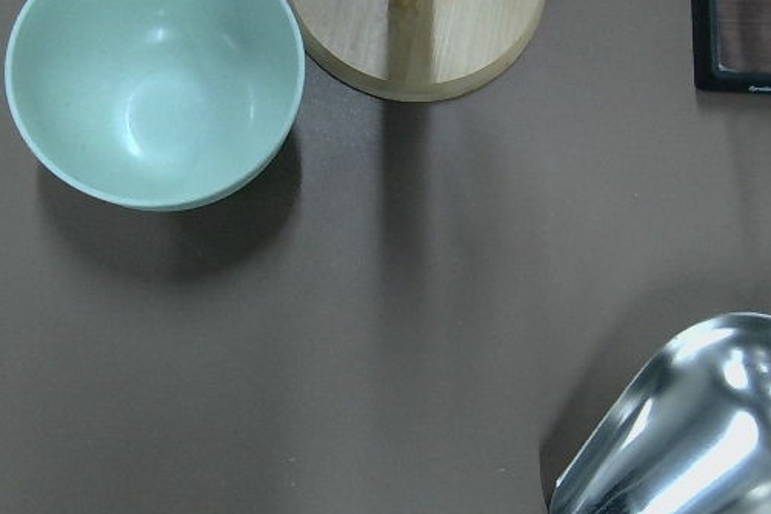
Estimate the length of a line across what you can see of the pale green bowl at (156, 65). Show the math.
Real size ~ 13.3 cm
Edge pixels: (5, 73), (303, 73)
Size in pixels = 303 - 5 = 298 px
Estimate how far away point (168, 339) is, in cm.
36.0
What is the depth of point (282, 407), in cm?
35.8
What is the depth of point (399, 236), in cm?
37.6
